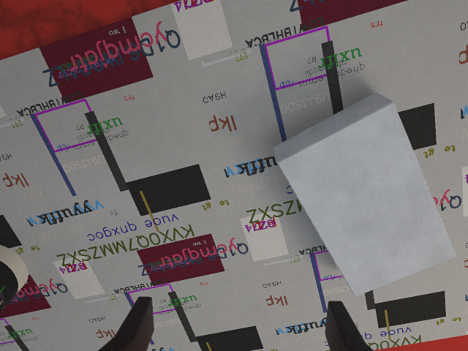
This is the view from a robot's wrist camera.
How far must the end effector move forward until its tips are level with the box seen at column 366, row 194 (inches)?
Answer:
Close to 4.1 in.
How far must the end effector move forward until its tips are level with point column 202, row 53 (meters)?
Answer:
About 0.126 m, forward only.
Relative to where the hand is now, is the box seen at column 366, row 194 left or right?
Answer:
From what I can see, right.
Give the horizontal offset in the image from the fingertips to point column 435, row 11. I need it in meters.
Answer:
Close to 0.122 m right.
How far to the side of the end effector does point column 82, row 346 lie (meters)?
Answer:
It comes to 0.161 m left.
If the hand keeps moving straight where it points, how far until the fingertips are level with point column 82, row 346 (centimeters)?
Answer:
16.3 cm or so.
